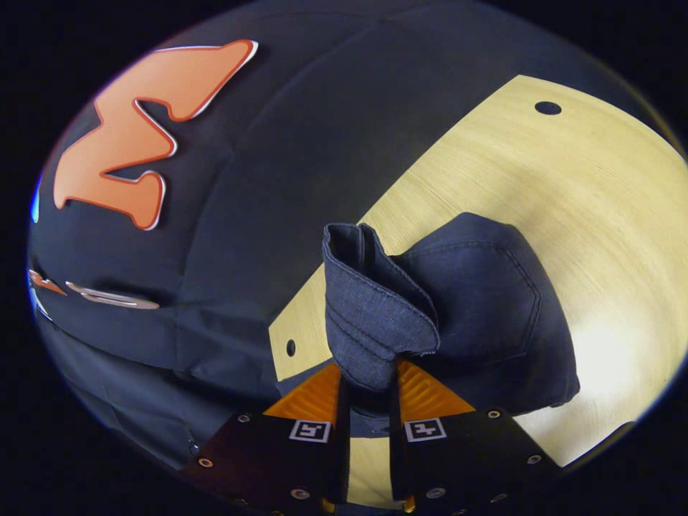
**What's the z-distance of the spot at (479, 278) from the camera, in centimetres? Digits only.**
17.3

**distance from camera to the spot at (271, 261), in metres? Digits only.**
0.509

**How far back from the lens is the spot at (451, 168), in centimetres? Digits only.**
34.3

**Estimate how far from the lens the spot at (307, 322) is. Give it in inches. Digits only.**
22.5

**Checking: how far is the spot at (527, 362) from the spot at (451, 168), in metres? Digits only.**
0.357

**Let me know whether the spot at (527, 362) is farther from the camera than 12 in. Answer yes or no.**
no

